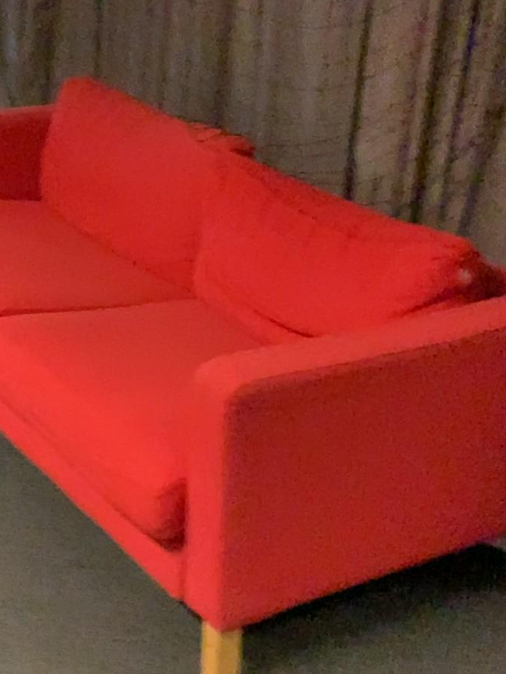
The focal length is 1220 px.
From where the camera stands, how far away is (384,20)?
3.03 m

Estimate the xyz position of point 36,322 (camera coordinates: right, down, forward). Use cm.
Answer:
(-49, -3, 274)

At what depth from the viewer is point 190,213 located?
3121 millimetres

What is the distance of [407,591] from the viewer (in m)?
2.59

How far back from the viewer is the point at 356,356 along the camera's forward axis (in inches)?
82.4

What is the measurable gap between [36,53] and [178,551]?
285 cm

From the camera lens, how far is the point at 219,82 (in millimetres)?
3831

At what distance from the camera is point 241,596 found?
7.06 ft

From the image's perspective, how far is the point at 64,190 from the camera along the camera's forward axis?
11.8ft

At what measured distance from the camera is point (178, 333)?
2.75 metres

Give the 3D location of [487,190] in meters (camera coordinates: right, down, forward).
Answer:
(0.54, -0.34, 2.85)

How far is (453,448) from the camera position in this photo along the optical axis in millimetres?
2320

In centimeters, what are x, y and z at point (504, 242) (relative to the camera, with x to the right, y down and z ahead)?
(57, -22, 284)
